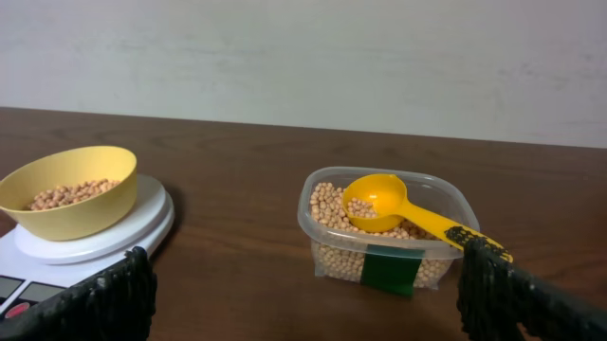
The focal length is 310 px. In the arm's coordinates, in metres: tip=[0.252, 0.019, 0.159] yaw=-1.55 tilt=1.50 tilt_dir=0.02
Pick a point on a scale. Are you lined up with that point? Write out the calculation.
Scale: pixel (45, 265)
Going straight down, the gripper lands: below the image
Error right in the image ≈ -0.232 m
Error up in the image ≈ 0.132 m
Image right, in the arm's axes = (cos(yaw), sin(yaw)) = (cos(-1.55), sin(-1.55)) = (0.021, -1.000)
Image up, in the arm's axes = (-sin(yaw), cos(yaw)) = (1.000, 0.021)
Move = error right × image right + error up × image up = -0.232 × (0.021, -1.000) + 0.132 × (1.000, 0.021) = (0.127, 0.235) m
Goal = tip + move = (0.252, 0.019) + (0.127, 0.235) = (0.379, 0.254) m
Length of the move = √(0.127² + 0.235²) = 0.267 m
Lined up (within 0.02 m)? 0.267 ≥ 0.02, so no
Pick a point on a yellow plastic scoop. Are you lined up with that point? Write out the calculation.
Yellow plastic scoop: pixel (377, 188)
Going straight down, the gripper lands: below the image
Error right in the image ≈ 0.080 m
Error up in the image ≈ 0.209 m
Image right, in the arm's axes = (cos(yaw), sin(yaw)) = (cos(-1.55), sin(-1.55)) = (0.021, -1.000)
Image up, in the arm's axes = (-sin(yaw), cos(yaw)) = (1.000, 0.021)
Move = error right × image right + error up × image up = 0.080 × (0.021, -1.000) + 0.209 × (1.000, 0.021) = (0.211, -0.076) m
Goal = tip + move = (0.252, 0.019) + (0.211, -0.076) = (0.463, -0.057) m
Length of the move = √(0.211² + (-0.076)²) = 0.224 m
Lined up (within 0.02 m)? 0.224 ≥ 0.02, so no
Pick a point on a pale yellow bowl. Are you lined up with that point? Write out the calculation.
Pale yellow bowl: pixel (87, 164)
Going straight down, the gripper lands: below the image
Error right in the image ≈ -0.240 m
Error up in the image ≈ 0.234 m
Image right, in the arm's axes = (cos(yaw), sin(yaw)) = (cos(-1.55), sin(-1.55)) = (0.021, -1.000)
Image up, in the arm's axes = (-sin(yaw), cos(yaw)) = (1.000, 0.021)
Move = error right × image right + error up × image up = -0.240 × (0.021, -1.000) + 0.234 × (1.000, 0.021) = (0.229, 0.245) m
Goal = tip + move = (0.252, 0.019) + (0.229, 0.245) = (0.481, 0.264) m
Length of the move = √(0.229² + 0.245²) = 0.335 m
Lined up (within 0.02 m)? 0.335 ≥ 0.02, so no
